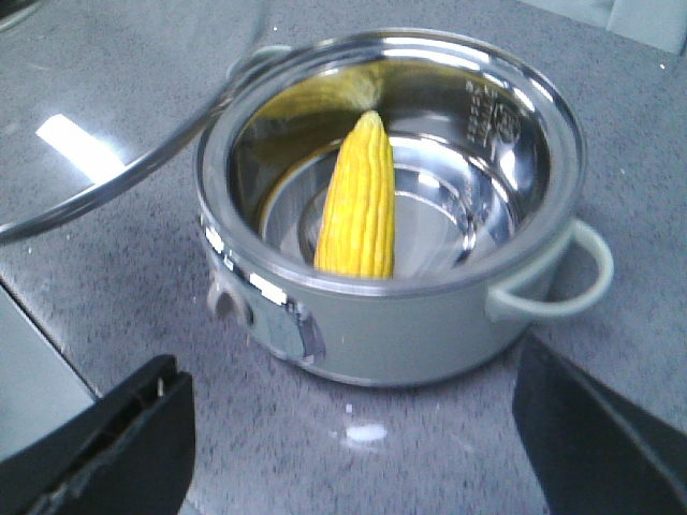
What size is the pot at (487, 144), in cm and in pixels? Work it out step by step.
Real size: about 22.1 cm
Edges: (202, 239), (583, 177)
Apparent size = sqrt((583 - 202)^2 + (239 - 177)^2) = 386 px
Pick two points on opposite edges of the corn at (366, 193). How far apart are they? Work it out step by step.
Real size: about 4.7 cm
Edges: (328, 188), (393, 197)
Apparent size = sqrt((393 - 328)^2 + (197 - 188)^2) = 66 px
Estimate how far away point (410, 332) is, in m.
0.284
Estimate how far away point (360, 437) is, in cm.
35.3
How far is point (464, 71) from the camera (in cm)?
37.6
